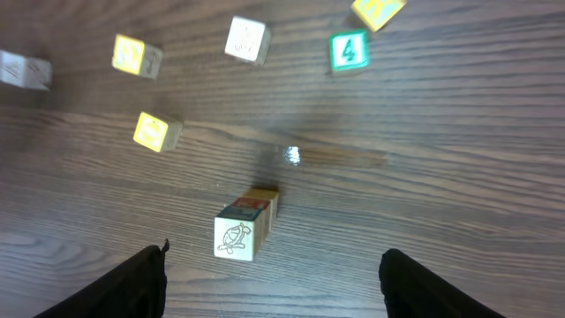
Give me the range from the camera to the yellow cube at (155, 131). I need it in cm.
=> In this image, the depth of the yellow cube at (155, 131) is roughly 27.1 cm.
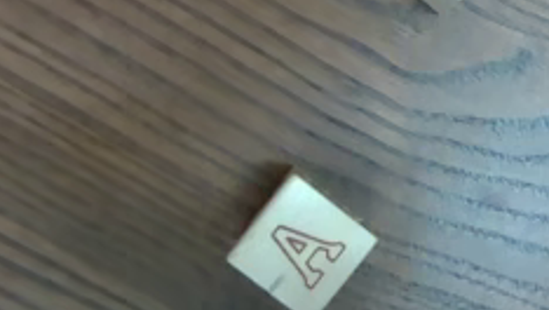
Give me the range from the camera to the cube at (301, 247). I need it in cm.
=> In this image, the depth of the cube at (301, 247) is roughly 20.7 cm.
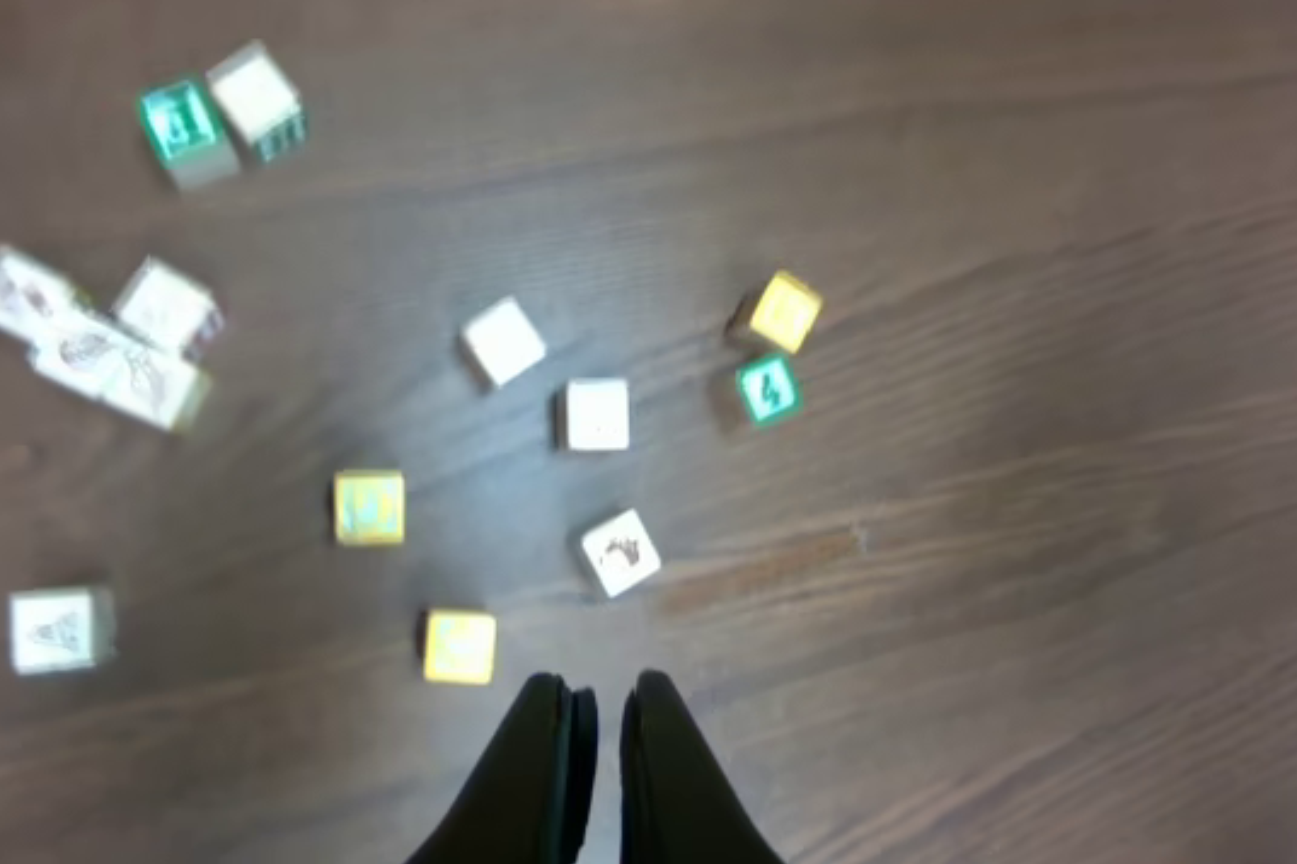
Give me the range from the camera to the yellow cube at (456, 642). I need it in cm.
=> In this image, the depth of the yellow cube at (456, 642) is roughly 35.4 cm.
